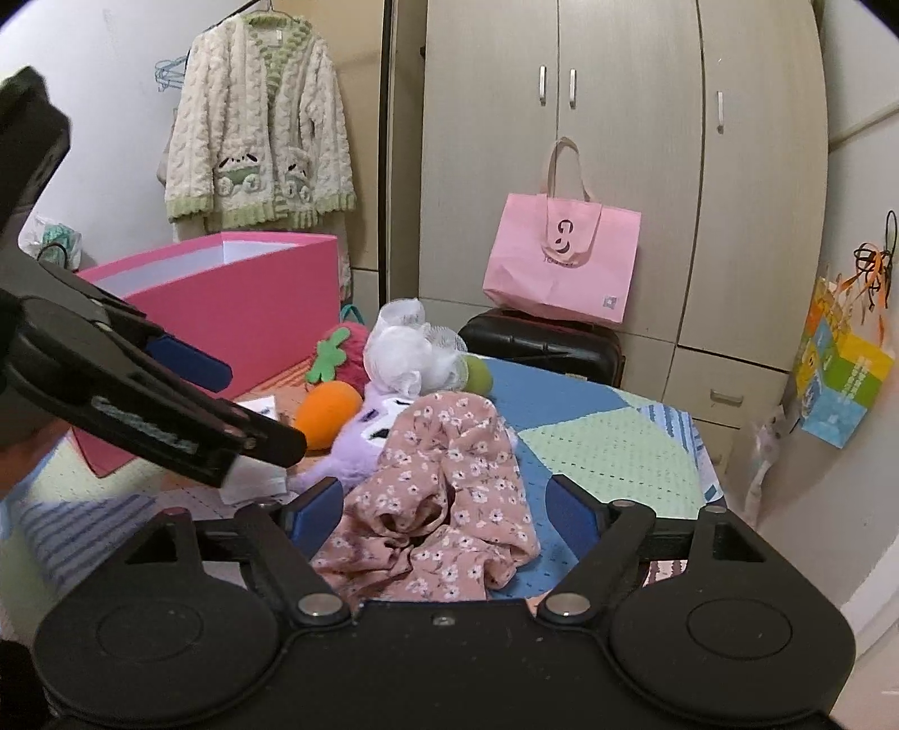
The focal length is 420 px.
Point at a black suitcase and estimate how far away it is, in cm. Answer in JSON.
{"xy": [544, 343], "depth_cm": 83.4}
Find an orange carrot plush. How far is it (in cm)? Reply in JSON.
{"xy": [326, 413], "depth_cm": 25.2}
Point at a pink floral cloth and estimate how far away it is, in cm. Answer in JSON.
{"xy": [443, 493], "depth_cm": 16.8}
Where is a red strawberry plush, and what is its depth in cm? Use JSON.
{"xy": [336, 351], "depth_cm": 30.3}
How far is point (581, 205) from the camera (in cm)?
81.3
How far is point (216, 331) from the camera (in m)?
0.281
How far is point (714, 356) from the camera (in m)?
0.873
